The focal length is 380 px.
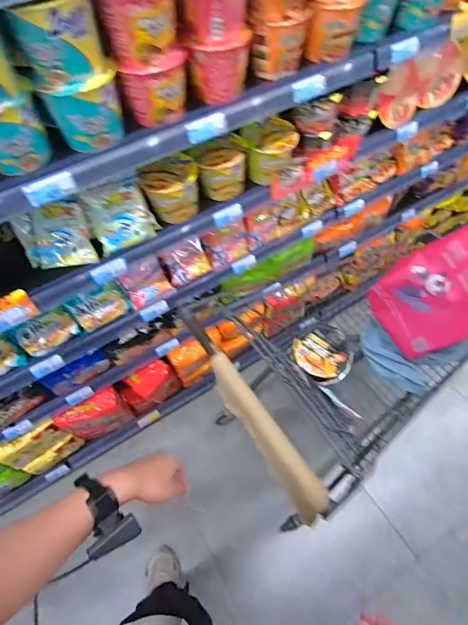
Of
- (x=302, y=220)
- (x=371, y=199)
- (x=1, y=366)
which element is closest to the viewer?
(x=1, y=366)

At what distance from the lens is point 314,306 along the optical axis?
1736 mm

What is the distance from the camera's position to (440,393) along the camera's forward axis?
5.161 ft

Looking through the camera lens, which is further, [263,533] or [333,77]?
[263,533]

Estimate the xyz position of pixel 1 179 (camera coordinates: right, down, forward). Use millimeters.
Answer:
(-398, -228, 644)

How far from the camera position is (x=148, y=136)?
73.0 centimetres

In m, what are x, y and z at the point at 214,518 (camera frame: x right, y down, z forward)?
(-0.070, 0.753, 1.376)

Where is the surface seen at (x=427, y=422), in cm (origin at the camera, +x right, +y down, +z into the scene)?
(80.4, 45.4, 156.3)

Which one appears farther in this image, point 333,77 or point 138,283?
point 138,283

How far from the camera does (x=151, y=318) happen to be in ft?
3.658

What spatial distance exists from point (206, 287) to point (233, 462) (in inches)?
32.51

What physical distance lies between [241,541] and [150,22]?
148.9 centimetres

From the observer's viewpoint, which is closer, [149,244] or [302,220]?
[149,244]

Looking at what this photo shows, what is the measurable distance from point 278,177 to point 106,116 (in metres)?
0.477

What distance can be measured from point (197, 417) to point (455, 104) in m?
1.462

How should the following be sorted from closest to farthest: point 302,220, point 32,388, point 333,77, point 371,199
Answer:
point 333,77 < point 32,388 < point 302,220 < point 371,199

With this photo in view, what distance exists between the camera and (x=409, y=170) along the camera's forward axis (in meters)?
1.320

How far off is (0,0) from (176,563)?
1518 millimetres

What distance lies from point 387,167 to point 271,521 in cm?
132.0

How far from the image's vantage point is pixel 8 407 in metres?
1.063

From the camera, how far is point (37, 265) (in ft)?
2.861

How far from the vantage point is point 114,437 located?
4.872ft

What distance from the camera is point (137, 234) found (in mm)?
868
